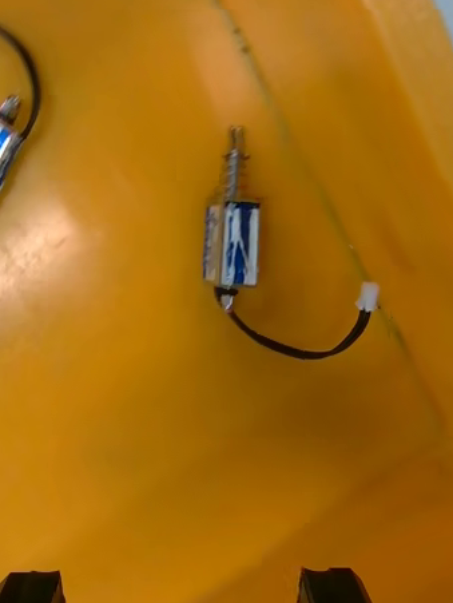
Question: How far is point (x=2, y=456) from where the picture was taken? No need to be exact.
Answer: About 19 centimetres

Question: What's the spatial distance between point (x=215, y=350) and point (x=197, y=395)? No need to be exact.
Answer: About 2 centimetres

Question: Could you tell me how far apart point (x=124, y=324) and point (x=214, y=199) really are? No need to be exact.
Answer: About 6 centimetres

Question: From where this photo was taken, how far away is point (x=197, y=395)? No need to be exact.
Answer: About 20 centimetres

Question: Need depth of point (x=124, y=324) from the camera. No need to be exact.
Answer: About 19 centimetres

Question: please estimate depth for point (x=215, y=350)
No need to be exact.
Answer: About 20 centimetres

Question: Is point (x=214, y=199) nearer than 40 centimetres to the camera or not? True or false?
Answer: True

